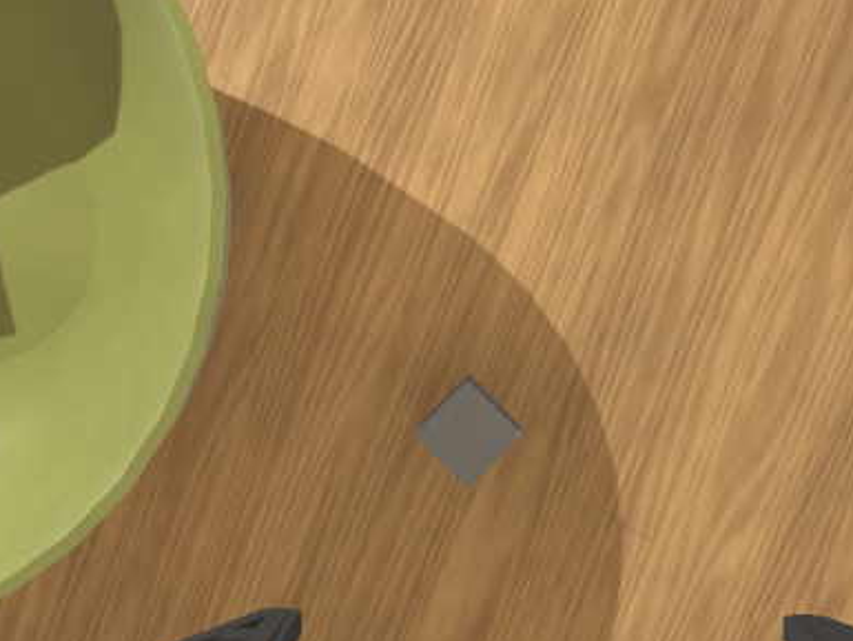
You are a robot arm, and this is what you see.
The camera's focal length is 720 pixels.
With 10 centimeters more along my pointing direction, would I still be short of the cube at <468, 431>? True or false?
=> false
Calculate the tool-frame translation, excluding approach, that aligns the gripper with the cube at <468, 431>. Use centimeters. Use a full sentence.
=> Aiming the tool tip at the cube at <468, 431> without moving forward requires 1.3 centimeters to the left and 1.7 centimeters up.
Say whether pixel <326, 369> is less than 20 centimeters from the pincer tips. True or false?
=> true
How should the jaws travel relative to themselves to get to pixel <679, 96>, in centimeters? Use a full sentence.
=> Relative to the jaws and in their own frame, pixel <679, 96> is 4.6 centimeters to the right, 10.8 centimeters up and 9.5 centimeters forward.
